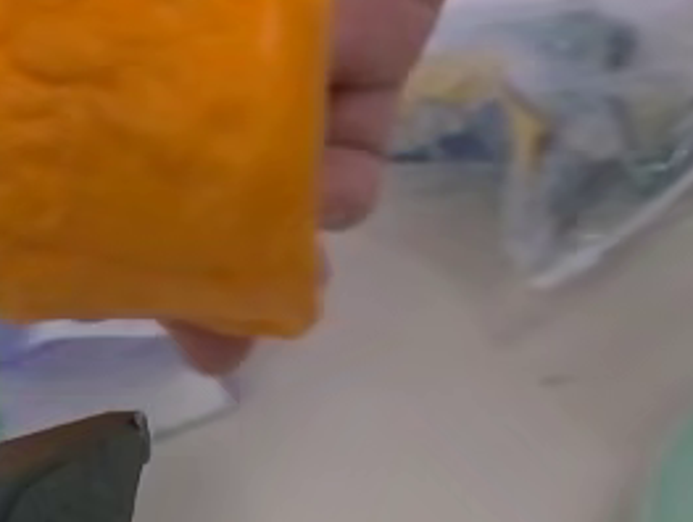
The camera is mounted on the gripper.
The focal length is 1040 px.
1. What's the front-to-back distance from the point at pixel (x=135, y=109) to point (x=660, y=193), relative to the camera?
31.1 cm
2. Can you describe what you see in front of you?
A hand is holding a wrinkled orange object close to the camera, over a pale surface. Behind it are a white and purple item on the left and a clear plastic bag at the upper right. Part of a dark gripper shows at the lower left, and a sliver of something mint green is at the lower right edge.
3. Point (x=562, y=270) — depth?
40.4 cm
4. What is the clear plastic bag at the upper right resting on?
It is resting on a pale, light-coloured surface.
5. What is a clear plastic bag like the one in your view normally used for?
It is normally used for holding or carrying things while keeping them visible.
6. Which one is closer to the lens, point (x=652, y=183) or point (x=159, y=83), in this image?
point (x=159, y=83)
